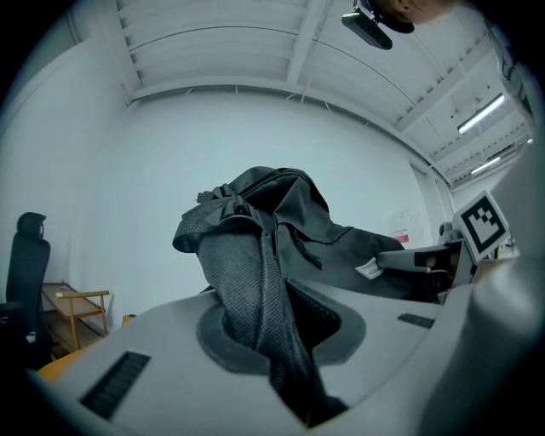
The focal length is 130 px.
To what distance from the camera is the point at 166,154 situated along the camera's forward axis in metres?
0.734

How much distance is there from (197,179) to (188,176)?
68 mm

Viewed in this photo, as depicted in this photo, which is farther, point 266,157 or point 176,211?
point 266,157

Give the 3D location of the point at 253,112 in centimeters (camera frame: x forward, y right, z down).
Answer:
(101.6, -20.5, -98.6)

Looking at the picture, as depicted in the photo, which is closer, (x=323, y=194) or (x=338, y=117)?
(x=323, y=194)

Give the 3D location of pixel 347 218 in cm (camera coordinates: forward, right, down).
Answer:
(88.3, 54.2, 1.3)

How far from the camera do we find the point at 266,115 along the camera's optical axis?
1.036 metres

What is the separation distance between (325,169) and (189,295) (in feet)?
4.141

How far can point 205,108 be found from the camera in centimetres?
93.1

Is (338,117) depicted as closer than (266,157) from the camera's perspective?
No

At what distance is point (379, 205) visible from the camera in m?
1.002

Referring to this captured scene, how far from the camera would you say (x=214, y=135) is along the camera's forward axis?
0.858 metres

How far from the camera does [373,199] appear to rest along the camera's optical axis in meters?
1.003

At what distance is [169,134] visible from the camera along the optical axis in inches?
30.83

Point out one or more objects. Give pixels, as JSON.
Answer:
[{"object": "backpack", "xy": [281, 221]}]

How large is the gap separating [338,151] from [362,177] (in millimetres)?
338

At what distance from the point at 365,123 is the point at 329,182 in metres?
1.515

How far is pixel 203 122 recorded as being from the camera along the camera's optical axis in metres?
0.877
